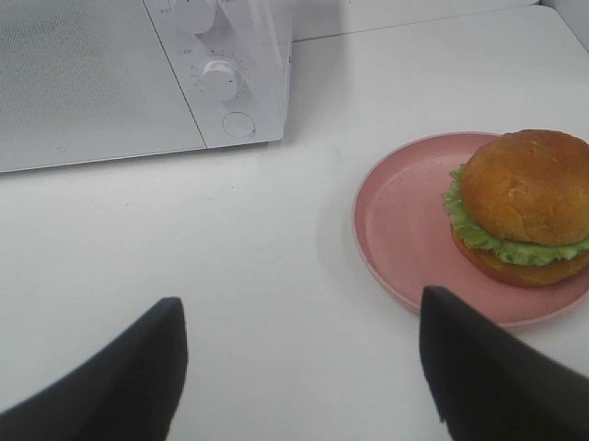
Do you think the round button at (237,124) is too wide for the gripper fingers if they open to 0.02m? yes
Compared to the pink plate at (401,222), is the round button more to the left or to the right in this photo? left
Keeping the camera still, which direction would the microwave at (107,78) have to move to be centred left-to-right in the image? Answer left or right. right
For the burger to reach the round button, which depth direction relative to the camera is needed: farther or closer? farther
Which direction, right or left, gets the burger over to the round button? left
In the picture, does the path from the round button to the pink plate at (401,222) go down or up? down
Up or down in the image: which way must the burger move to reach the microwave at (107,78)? up
